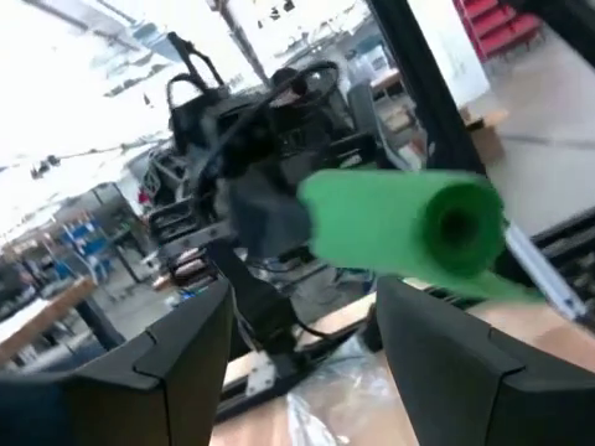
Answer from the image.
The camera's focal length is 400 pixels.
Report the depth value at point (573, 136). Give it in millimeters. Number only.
2917
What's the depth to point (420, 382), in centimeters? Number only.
8.4
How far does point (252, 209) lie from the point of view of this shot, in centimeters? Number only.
25.9
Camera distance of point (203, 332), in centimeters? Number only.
7.2
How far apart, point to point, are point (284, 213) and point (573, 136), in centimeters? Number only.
335.3
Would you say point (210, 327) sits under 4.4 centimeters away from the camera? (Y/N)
N
